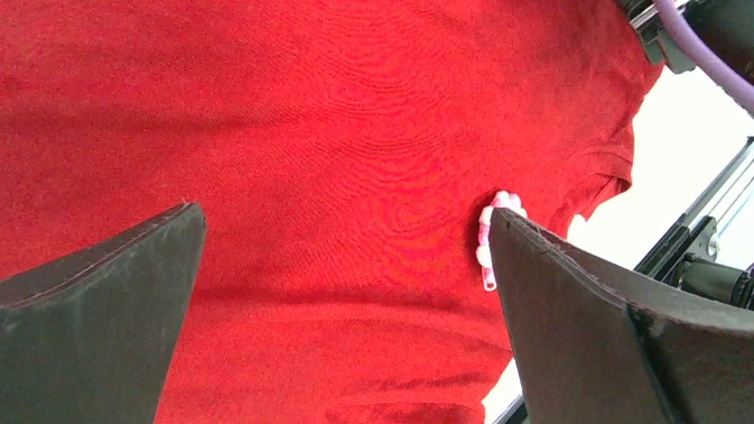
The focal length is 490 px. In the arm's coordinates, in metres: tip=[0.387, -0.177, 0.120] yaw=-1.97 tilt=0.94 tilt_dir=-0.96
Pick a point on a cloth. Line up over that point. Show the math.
Cloth: at (323, 60)
Going straight down, the gripper lands at: (226, 172)
Gap right in the image ~ 0.053 m
Gap up in the image ~ 0.055 m
Image right, in the arm's axes = (cos(yaw), sin(yaw)) = (cos(-1.97), sin(-1.97)) = (-0.389, -0.921)
Image up, in the arm's axes = (-sin(yaw), cos(yaw)) = (0.921, -0.389)
Move = gap right * image right + gap up * image up = 0.053 * (-0.389, -0.921) + 0.055 * (0.921, -0.389) = (0.030, -0.070) m
New position = tip + move = (0.387, -0.177) + (0.030, -0.070) = (0.417, -0.247) m
Distance to move = sqrt(0.030**2 + (-0.070)**2) = 0.076 m
Lined up before moving (within 0.02 m)? 0.076 >= 0.02, so no
